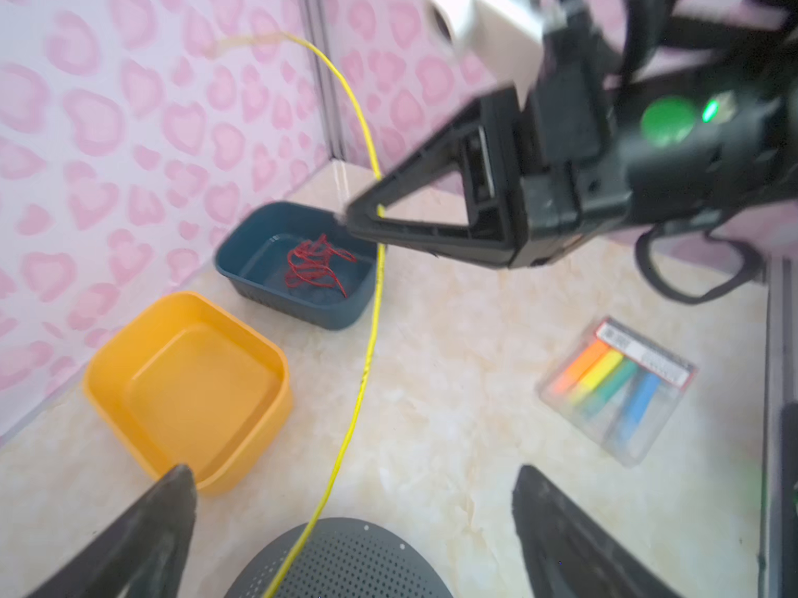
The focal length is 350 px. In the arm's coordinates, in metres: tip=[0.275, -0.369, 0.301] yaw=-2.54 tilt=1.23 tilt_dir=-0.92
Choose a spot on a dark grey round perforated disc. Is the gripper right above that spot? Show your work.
Dark grey round perforated disc: pixel (354, 560)
Going straight down, the gripper lands at: (390, 586)
Error right in the image: about -0.026 m
Error up in the image: about 0.015 m
Image right, in the arm's axes = (cos(yaw), sin(yaw)) = (cos(-2.54), sin(-2.54)) = (-0.824, -0.566)
Image up, in the arm's axes = (-sin(yaw), cos(yaw)) = (0.566, -0.824)
Move = error right * image right + error up * image up = -0.026 * (-0.824, -0.566) + 0.015 * (0.566, -0.824) = (0.030, 0.002) m
New position = tip + move = (0.275, -0.369) + (0.030, 0.002) = (0.305, -0.367) m
Length of the move = sqrt(0.030^2 + 0.002^2) = 0.030 m
Lined up (within 0.02 m)? 0.030 >= 0.02, so no
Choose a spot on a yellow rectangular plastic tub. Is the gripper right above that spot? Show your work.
Yellow rectangular plastic tub: pixel (187, 380)
Going straight down, the gripper lands at: (390, 586)
Error right in the image: about -0.253 m
Error up in the image: about 0.210 m
Image right, in the arm's axes = (cos(yaw), sin(yaw)) = (cos(-2.54), sin(-2.54)) = (-0.824, -0.566)
Image up, in the arm's axes = (-sin(yaw), cos(yaw)) = (0.566, -0.824)
Move = error right * image right + error up * image up = -0.253 * (-0.824, -0.566) + 0.210 * (0.566, -0.824) = (0.327, -0.030) m
New position = tip + move = (0.275, -0.369) + (0.327, -0.030) = (0.602, -0.399) m
Length of the move = sqrt(0.327^2 + (-0.030)^2) = 0.328 m
Lined up (within 0.02 m)? 0.328 >= 0.02, so no
